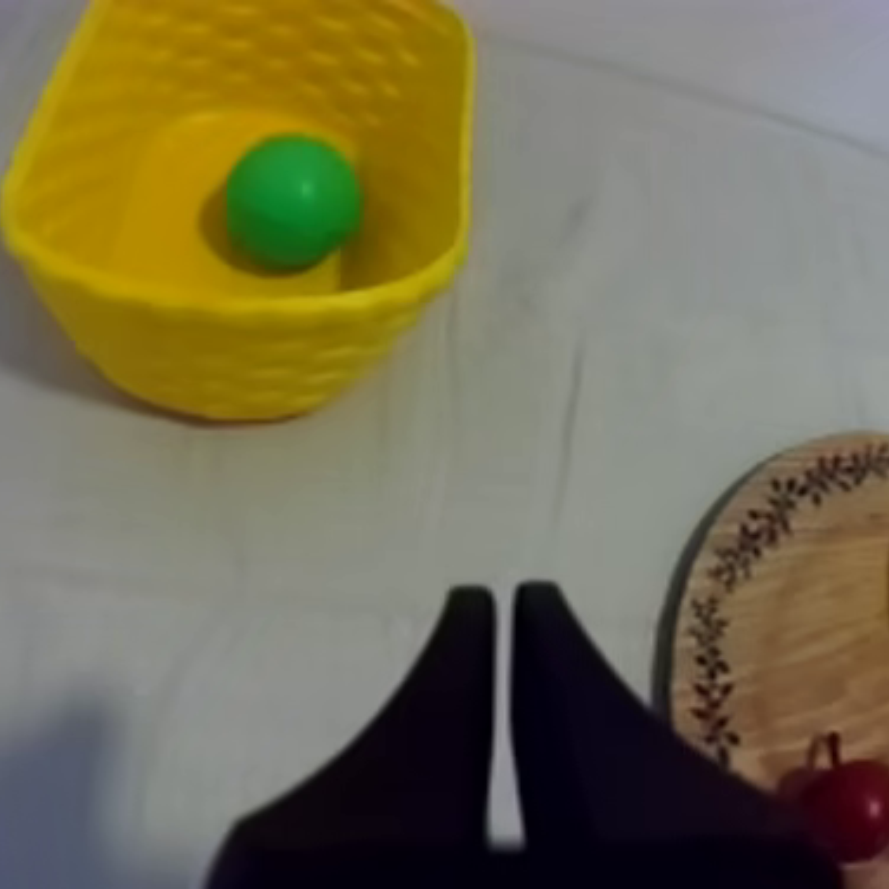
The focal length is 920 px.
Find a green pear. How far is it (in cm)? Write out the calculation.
Pixel: (291, 202)
Edges: (244, 250), (339, 154)
Apparent size = √((339 − 244)² + (250 − 154)²) = 135 px
Actual size ≈ 6.8 cm
Depth = focal length × actual size ÷ apparent size = 920 × 6.8 ÷ 135 = 46.3 cm
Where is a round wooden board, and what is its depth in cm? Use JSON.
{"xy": [771, 580], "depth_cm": 45.1}
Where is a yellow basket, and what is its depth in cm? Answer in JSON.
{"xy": [124, 296], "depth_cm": 32.1}
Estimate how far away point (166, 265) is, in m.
0.449
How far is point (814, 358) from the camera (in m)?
0.555
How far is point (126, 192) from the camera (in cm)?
45.0
